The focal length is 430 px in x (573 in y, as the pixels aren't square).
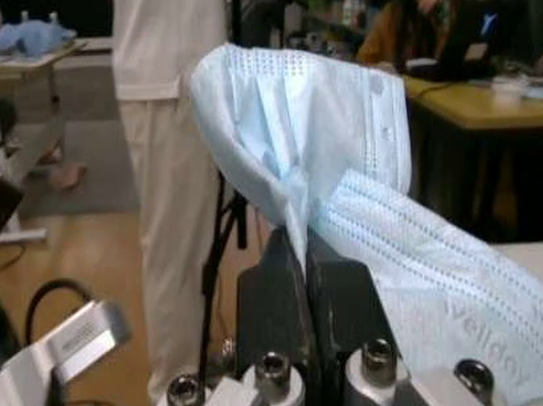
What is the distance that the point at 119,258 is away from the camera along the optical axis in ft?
7.541

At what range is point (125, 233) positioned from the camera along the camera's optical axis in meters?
2.535

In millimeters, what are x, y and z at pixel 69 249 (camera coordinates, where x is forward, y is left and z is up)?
(2396, 1161, -200)

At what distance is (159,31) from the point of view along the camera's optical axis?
992mm

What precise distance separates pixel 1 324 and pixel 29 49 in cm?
269.0

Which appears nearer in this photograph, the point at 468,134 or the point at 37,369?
the point at 37,369

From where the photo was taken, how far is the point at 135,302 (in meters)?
1.970

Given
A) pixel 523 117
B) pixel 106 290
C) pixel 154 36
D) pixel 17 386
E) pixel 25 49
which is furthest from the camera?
pixel 25 49

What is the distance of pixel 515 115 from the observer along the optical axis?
1.353 metres

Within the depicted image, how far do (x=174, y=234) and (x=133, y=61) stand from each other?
32.7 cm

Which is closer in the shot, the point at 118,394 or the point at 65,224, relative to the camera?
the point at 118,394

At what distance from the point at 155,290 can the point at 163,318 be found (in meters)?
0.065

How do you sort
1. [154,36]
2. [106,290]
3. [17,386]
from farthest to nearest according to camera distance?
1. [106,290]
2. [154,36]
3. [17,386]

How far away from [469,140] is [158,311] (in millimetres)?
1016

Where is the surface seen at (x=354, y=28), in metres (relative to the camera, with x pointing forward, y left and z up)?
(3.305, -0.613, 0.967)

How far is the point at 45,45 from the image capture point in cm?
255.3

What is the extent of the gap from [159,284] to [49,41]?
79.03 inches

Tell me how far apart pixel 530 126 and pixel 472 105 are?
0.188m

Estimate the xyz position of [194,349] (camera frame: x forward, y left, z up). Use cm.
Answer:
(119.7, 22.1, -31.6)

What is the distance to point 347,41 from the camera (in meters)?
3.378

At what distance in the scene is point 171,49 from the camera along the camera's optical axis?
3.273 feet

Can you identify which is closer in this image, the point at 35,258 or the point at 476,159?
the point at 476,159

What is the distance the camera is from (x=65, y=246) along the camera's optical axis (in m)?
2.416
